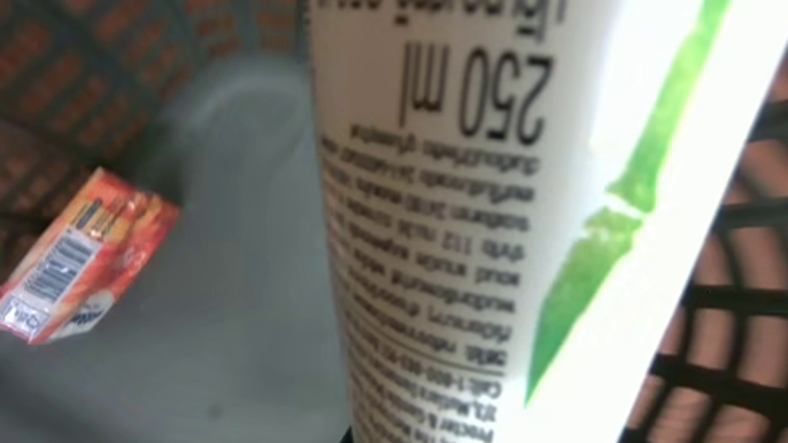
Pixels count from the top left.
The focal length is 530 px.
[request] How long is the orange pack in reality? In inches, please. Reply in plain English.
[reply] The longest visible dimension of the orange pack is 3.0 inches.
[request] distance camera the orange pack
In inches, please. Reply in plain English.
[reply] The camera sees the orange pack at a depth of 8.5 inches.
